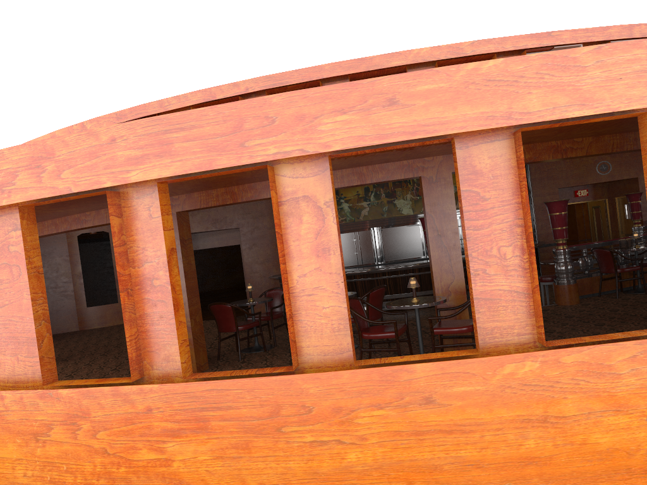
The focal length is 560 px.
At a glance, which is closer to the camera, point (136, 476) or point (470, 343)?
point (136, 476)

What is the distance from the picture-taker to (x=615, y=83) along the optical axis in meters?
3.55

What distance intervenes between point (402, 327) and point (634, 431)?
8.75ft

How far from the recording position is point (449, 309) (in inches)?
239

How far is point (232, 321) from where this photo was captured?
757 cm

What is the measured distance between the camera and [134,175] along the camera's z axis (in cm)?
401

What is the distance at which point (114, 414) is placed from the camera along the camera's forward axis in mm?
4174

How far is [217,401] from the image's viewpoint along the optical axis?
3.95m

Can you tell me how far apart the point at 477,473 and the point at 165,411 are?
2206 mm

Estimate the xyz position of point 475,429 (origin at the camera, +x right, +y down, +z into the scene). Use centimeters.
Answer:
(99, 117, 367)

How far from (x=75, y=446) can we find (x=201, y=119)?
8.74ft

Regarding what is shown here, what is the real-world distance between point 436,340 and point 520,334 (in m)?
3.50

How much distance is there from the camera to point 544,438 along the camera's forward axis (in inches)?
143

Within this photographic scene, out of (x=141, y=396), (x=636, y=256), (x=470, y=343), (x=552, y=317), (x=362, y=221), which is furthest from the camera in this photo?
(x=362, y=221)

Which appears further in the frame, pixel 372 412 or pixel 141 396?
pixel 141 396

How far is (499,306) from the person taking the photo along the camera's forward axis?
384 centimetres

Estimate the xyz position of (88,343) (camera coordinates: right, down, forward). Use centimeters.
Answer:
(-464, 185, 1106)

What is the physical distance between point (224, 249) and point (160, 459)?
2473cm

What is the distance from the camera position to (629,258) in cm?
861

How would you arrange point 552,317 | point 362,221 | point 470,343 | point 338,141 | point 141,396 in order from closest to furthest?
point 338,141 < point 141,396 < point 470,343 < point 552,317 < point 362,221

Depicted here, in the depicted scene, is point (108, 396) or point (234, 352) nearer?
point (108, 396)

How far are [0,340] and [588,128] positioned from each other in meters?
5.79

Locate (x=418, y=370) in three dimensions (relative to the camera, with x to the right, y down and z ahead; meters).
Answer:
(0.63, 0.79, 3.70)
